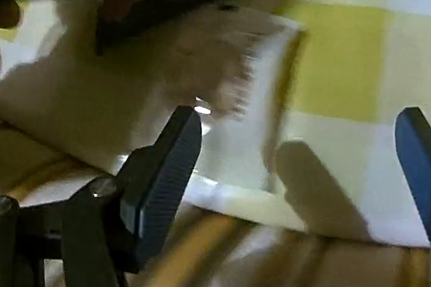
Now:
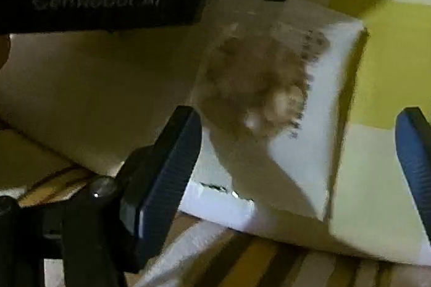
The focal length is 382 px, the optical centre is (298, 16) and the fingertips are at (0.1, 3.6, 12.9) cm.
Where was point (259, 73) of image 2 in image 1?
[211, 69]
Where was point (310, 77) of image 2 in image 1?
[254, 71]
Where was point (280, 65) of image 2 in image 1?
[228, 62]
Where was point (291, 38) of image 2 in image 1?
[238, 39]
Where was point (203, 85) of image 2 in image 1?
[169, 83]
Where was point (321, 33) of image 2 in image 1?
[262, 34]
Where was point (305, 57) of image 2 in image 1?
[249, 54]
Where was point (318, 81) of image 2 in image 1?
[259, 73]
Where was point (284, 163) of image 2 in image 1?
[232, 145]
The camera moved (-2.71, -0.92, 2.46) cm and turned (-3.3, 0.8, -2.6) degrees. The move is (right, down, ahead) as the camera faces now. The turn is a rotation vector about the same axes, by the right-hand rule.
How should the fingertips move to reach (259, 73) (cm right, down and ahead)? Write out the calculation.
Match in image 1: (211, 69)
Lens distortion: small
Without the rotation = (211, 69) rotated by (3.3, -0.8, 2.6) degrees = (204, 43)
Disparity in x = 204 - 259 = -55 px
Pixels from centre = 204 - 298 = -94 px
Depth = (focal length × move right - pixels from centre × move ahead) / disparity = (382 × (-2.71) - (-94) × 2.46) / (-55) = (-1035.22 - (-231.24)) / (-55) = -803.98 / (-55) = 14.6 cm
Right of the camera = (x - centre x) × depth / focal length = (259 - 298) × 14.6 / 382 = -1.5 cm
Down from the camera = (y - centre y) × depth / focal length = (73 - 16) × 14.6 / 382 = 2.2 cm
From the fingertips = (right, down, depth) - fingertips = (-1.5, 2.2, 14.6) - (0.1, 3.6, 12.9) = (-1.6, -1.4, 1.7) cm
Between the fingers? no
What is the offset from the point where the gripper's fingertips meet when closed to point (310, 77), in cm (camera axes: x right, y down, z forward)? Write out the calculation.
Match in image 1: (254, 71)
Lens distortion: small
Without the rotation = (254, 71) rotated by (3.3, -0.8, 2.6) degrees = (247, 47)
Disparity in x = 247 - 310 = -63 px
Pixels from centre = 247 - 298 = -51 px
Depth = (focal length × move right - pixels from centre × move ahead) / disparity = (382 × (-2.71) - (-51) × 2.46) / (-63) = (-1035.22 - (-125.46)) / (-63) = -909.76 / (-63) = 14.4 cm
Right of the camera = (x - centre x) × depth / focal length = (310 - 298) × 14.4 / 382 = 0.5 cm
Down from the camera = (y - centre y) × depth / focal length = (77 - 16) × 14.4 / 382 = 2.3 cm
From the fingertips = (right, down, depth) - fingertips = (0.5, 2.3, 14.4) - (0.1, 3.6, 12.9) = (0.4, -1.3, 1.5) cm
Between the fingers? no
